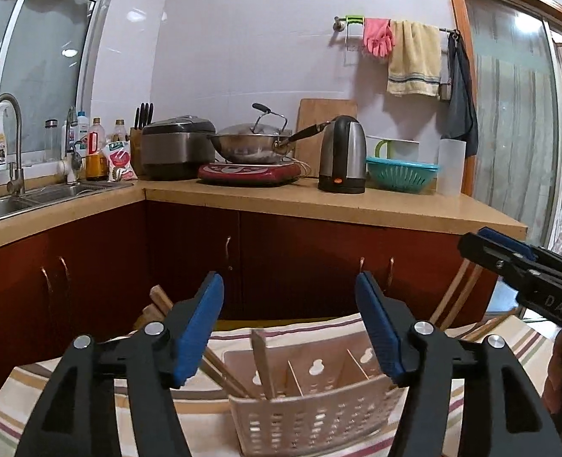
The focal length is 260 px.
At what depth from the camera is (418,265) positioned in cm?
58.1

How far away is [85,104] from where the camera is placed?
3.118 feet

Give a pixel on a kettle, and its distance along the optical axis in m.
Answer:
(343, 155), 0.707 m

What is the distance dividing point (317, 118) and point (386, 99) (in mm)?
323

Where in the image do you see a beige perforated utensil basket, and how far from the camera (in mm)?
(314, 417), 182 mm

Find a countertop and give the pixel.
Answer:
[375,204]

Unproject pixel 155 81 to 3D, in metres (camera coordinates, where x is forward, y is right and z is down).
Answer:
(1.287, -0.779, -0.875)

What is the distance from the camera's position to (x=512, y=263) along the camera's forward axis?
0.114m

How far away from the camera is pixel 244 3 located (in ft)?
3.307

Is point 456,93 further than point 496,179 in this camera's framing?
No

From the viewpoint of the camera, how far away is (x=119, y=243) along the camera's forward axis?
0.695 m

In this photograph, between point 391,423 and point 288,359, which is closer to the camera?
point 288,359

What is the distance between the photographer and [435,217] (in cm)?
52.8

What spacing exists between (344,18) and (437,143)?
69.5 centimetres

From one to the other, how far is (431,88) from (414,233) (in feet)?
2.306

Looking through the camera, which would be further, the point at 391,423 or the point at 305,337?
the point at 305,337

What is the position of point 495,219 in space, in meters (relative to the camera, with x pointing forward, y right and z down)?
(0.520, 0.561, -0.014)

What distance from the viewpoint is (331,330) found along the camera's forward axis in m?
0.470

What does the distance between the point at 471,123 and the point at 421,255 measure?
0.667 meters

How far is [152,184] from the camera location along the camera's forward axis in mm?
821

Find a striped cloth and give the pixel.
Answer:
(135, 426)
